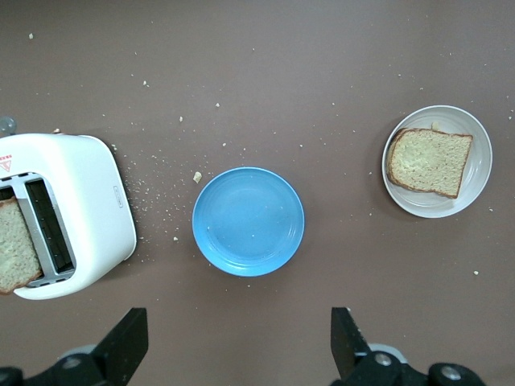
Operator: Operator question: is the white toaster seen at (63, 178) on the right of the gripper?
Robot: no
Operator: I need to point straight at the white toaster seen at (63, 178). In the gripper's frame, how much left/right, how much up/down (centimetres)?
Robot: left: 24.4 cm, then up: 6.4 cm
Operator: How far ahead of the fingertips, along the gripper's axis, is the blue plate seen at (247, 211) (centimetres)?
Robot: 40.3 cm
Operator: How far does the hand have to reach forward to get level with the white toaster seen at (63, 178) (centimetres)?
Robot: 24.0 cm
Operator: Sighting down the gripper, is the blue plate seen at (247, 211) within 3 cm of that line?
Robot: yes
